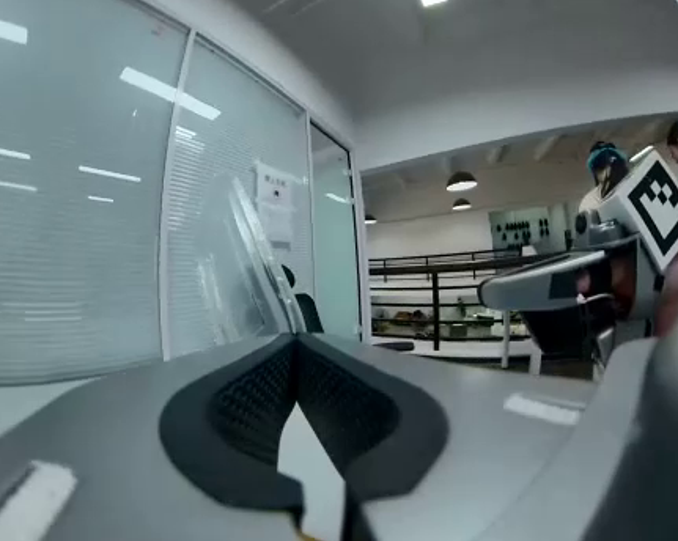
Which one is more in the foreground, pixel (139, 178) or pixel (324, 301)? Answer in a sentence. I'd say pixel (139, 178).
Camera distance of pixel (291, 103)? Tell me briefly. 1.56 metres, roughly.
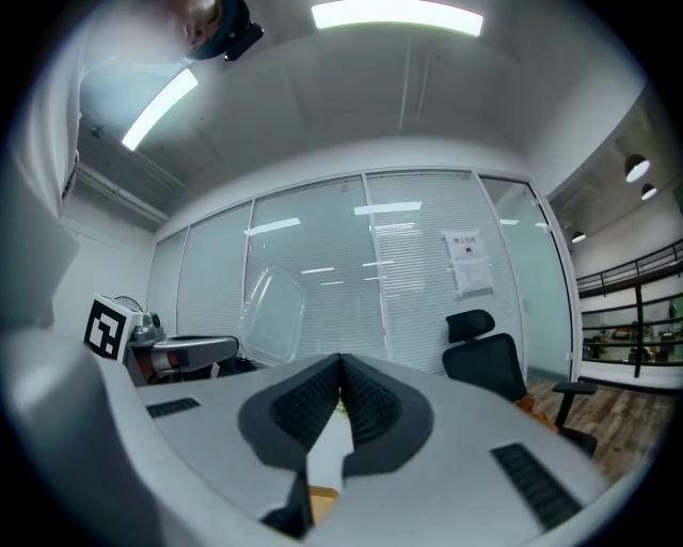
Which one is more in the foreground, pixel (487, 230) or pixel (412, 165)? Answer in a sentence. I'd say pixel (487, 230).
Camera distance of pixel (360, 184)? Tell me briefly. 1.32 metres, roughly.
